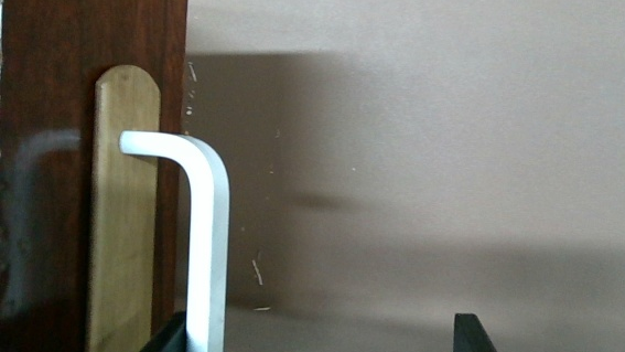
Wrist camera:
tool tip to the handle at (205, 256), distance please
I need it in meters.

0.058

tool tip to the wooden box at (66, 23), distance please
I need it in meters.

0.135

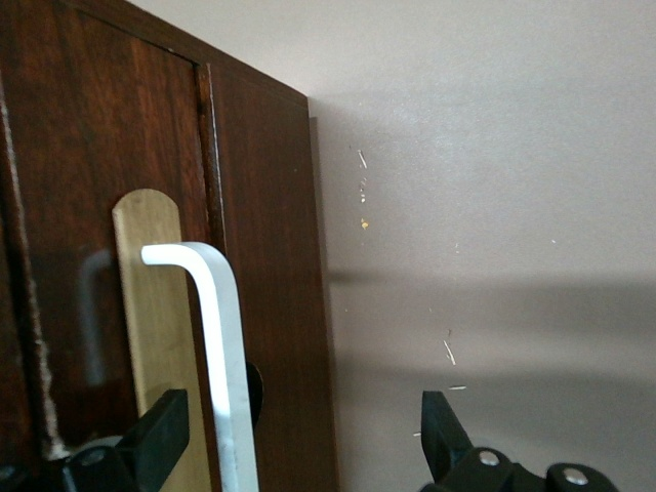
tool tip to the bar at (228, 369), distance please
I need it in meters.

0.042

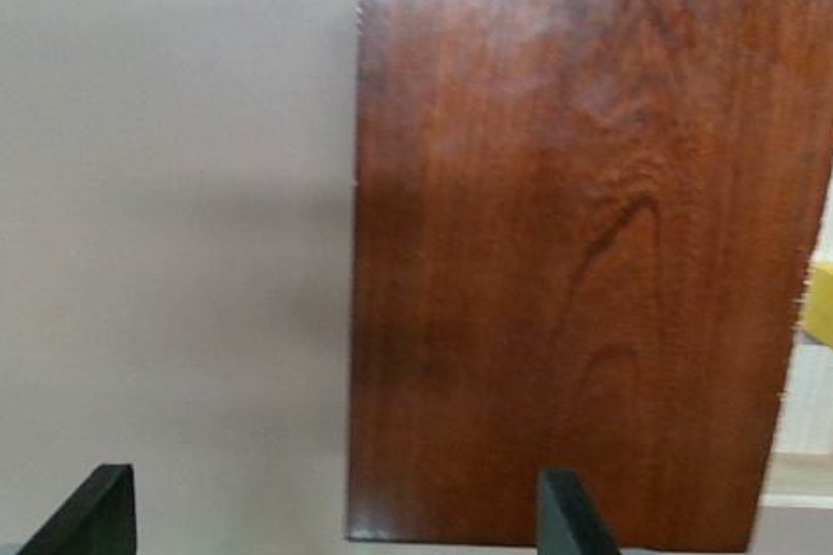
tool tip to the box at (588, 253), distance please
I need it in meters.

0.249

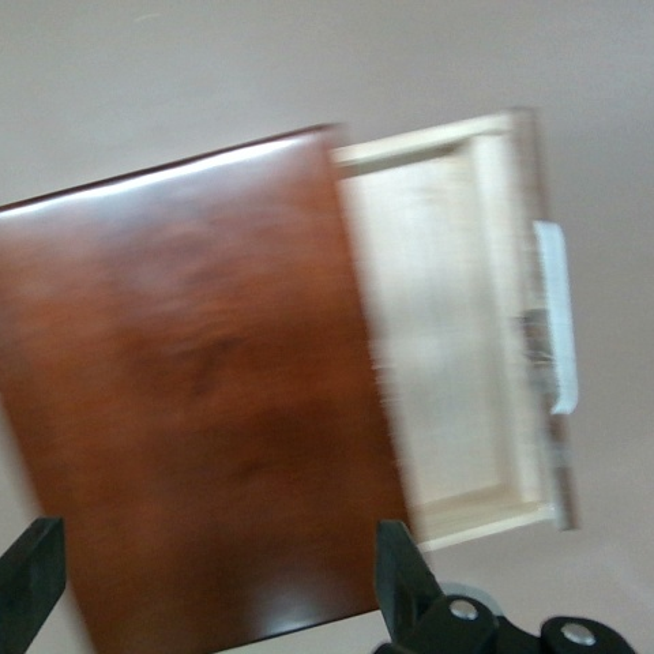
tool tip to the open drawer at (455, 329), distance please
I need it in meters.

0.361

